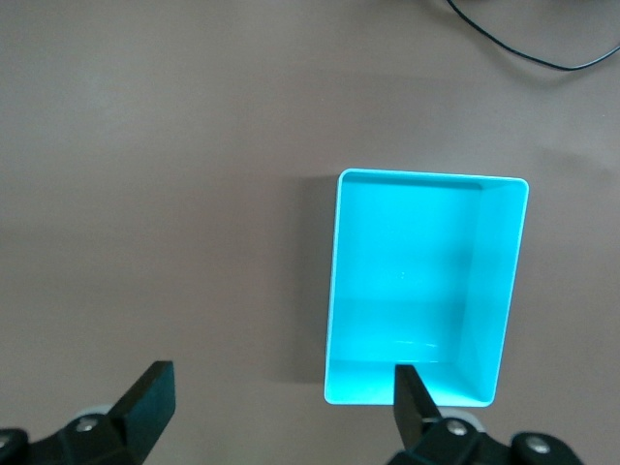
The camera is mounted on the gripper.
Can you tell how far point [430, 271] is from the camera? 59 cm
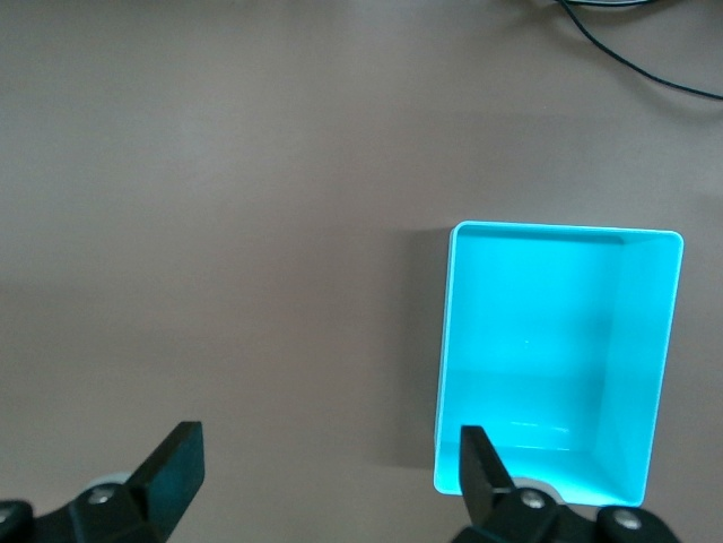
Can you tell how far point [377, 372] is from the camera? 60 cm
